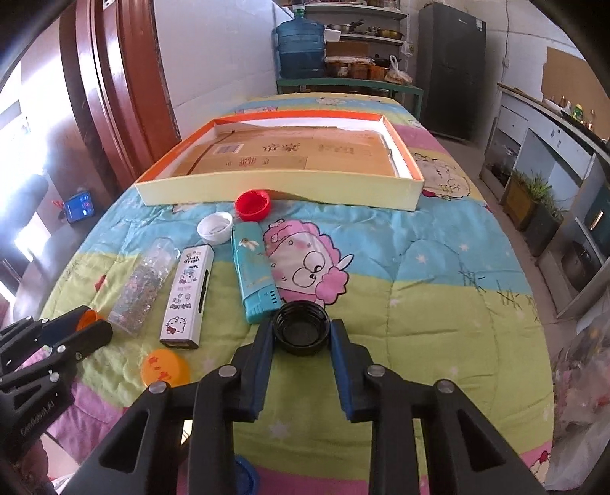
Weighing point (404,451) against point (435,340) for camera distance, the nearer is point (404,451).
Seen from the camera, point (343,238) lies at a depth of 17.5 cm.
The z-distance from the camera to point (265,155) is 26.8 cm.
The distance between the lens and point (214,106) is 47.5 cm.
